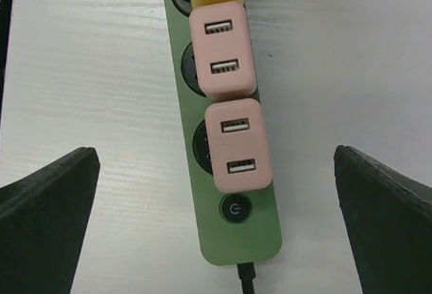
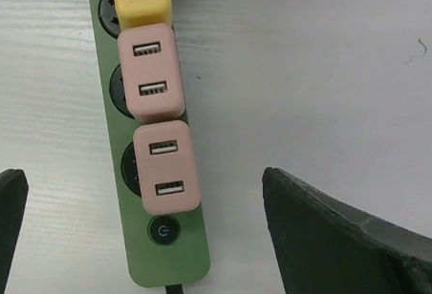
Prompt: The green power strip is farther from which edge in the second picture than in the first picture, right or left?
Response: Right

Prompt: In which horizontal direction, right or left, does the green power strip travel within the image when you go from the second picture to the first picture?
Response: Right

